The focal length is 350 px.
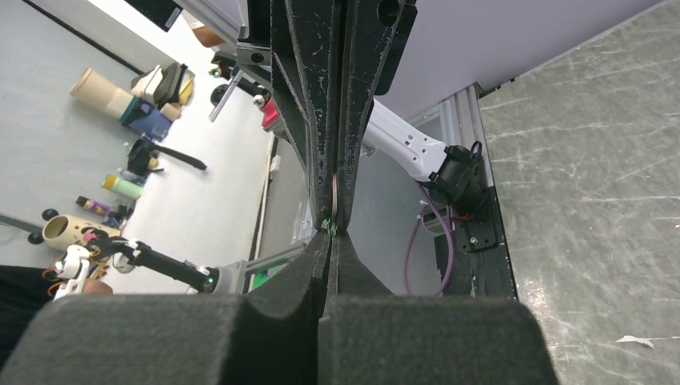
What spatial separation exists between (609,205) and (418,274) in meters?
0.32

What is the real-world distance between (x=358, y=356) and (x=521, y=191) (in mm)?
634

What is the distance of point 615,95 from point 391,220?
45.2 cm

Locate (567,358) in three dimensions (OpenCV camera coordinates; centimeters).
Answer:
(28.2, 21.4, 43.9)

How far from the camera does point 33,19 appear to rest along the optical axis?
8.108 ft

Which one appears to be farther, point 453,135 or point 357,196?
point 357,196

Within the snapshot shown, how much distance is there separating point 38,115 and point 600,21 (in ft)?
9.78

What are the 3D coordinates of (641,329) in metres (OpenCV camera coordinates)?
(0.348, 0.163, 0.406)

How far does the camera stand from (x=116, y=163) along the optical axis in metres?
2.47

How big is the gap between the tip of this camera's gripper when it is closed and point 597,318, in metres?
0.46

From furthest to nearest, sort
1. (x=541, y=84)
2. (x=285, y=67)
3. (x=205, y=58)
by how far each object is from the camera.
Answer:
(x=205, y=58), (x=541, y=84), (x=285, y=67)

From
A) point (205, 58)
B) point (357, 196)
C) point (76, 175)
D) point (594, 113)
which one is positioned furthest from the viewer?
point (205, 58)

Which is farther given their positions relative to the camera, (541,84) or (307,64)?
(541,84)

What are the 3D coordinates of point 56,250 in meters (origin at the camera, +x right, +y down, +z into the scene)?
(-1.707, 0.352, 2.026)

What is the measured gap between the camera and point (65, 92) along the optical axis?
2.43 meters

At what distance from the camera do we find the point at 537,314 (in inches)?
19.19

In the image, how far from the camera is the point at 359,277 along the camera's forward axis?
8.9 centimetres

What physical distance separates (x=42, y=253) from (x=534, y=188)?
8.304 ft

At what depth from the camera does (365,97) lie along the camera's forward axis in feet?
0.41

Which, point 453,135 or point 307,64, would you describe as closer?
point 307,64

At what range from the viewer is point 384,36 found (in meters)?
0.12

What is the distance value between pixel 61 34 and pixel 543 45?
10.708ft

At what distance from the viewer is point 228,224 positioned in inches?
104.78

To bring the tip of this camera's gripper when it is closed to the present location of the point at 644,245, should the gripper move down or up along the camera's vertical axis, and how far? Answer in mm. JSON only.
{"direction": "down", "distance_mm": 50}

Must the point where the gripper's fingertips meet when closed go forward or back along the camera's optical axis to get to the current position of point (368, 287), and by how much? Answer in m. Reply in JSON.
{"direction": "back", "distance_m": 0.067}

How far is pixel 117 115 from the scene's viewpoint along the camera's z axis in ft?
8.25

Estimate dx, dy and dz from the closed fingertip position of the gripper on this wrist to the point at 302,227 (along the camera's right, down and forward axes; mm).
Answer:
(-119, 86, 850)
